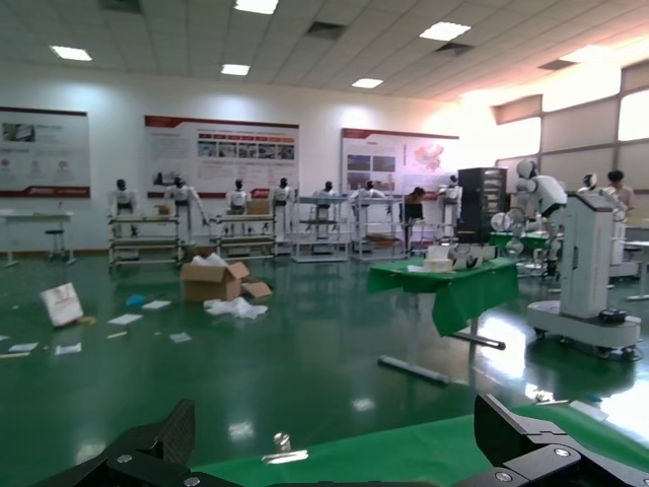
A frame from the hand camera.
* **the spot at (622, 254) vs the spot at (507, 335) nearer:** The spot at (507, 335).
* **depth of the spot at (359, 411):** 217 centimetres.
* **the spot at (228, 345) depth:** 314 centimetres.
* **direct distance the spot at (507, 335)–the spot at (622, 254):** 377 centimetres.
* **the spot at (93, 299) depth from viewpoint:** 439 centimetres.
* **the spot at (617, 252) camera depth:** 576 centimetres.
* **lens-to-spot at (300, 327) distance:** 359 centimetres.
